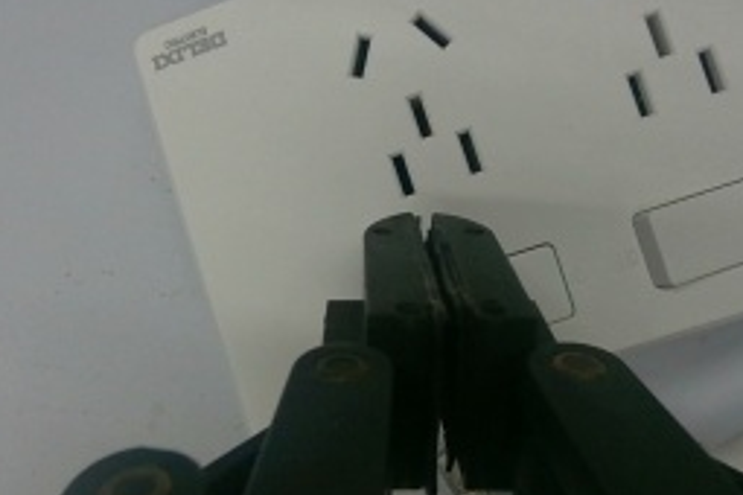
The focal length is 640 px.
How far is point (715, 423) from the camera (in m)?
0.132
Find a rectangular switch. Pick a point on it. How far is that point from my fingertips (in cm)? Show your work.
Where the fingertips would meet: at (419, 266), depth: about 11.2 cm
Rectangular switch: at (726, 222), depth: about 10.7 cm
Ahead = object depth - fingertip depth = 10.7 - 11.2 = -0.5 cm
Right of the fingertips: about 5.2 cm
Down from the fingertips: about -0.8 cm
Total distance = sqrt(ahead^2 + right^2 + down^2) = sqrt((-0.5)^2 + 5.2^2 + (-0.8)^2) = 5.3 cm
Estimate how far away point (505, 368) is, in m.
0.073
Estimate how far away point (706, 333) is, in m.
0.133
